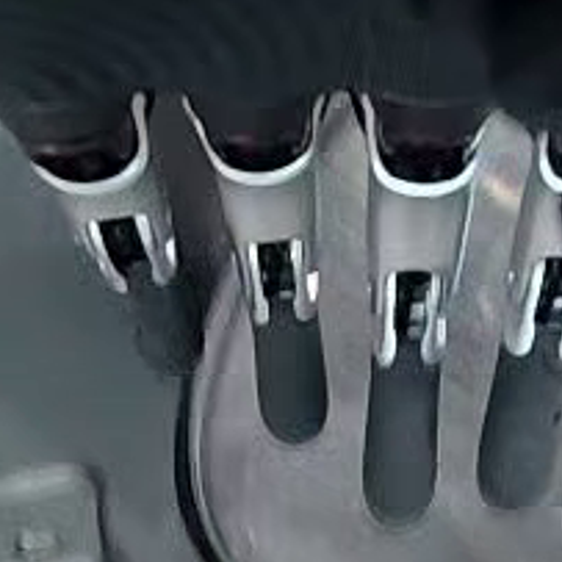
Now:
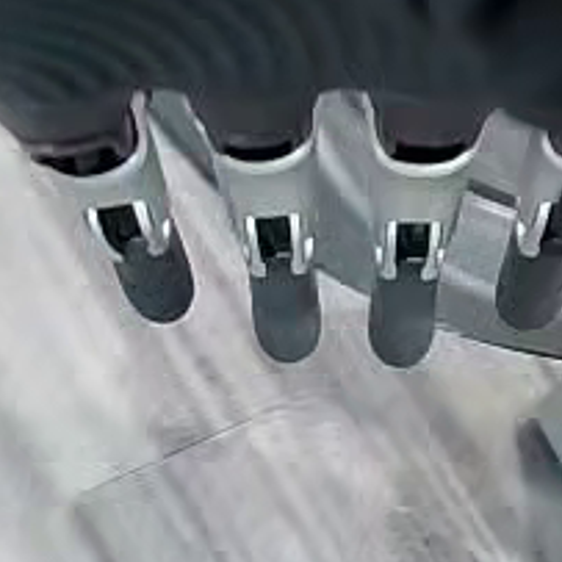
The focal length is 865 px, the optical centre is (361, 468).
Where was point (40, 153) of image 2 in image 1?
on the gripper
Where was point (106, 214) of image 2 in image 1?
on the gripper
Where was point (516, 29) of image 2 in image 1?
on the gripper
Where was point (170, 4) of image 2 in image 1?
on the gripper
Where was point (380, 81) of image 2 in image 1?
on the gripper
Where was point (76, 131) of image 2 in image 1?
on the gripper
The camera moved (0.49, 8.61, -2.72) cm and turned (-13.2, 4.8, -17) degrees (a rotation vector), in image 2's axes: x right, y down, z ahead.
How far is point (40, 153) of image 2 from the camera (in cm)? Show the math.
In image 1: it moves with the camera, so can't triangulate
Depth by eye ≈ 11.4 cm
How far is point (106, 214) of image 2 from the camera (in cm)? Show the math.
In image 1: it moves with the camera, so can't triangulate
Depth by eye ≈ 14.1 cm
